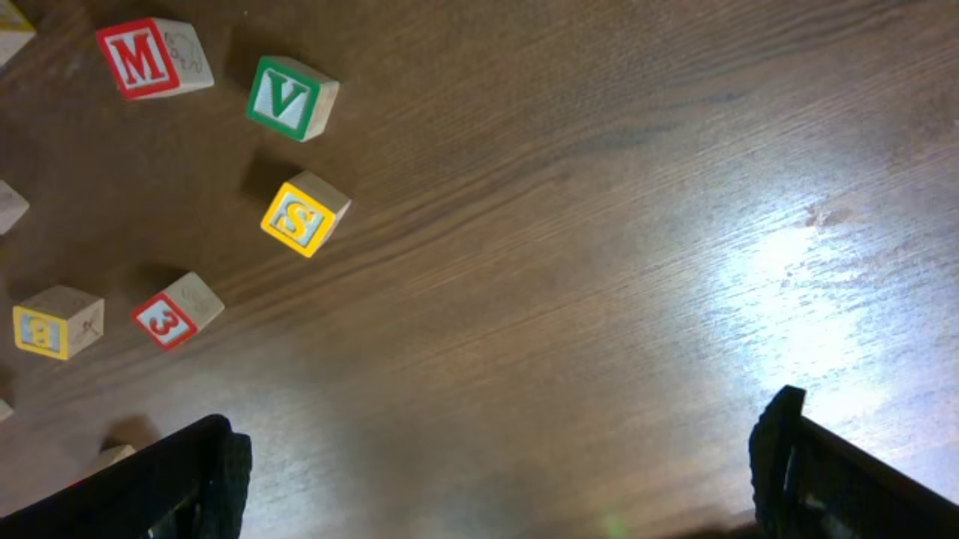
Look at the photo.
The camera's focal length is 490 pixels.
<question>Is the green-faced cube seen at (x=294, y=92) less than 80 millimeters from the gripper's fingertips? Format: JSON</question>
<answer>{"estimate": false}</answer>
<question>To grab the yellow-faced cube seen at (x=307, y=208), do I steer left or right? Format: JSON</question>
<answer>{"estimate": "left"}</answer>
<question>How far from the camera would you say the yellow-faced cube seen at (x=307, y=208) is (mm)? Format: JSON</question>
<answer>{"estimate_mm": 249}</answer>
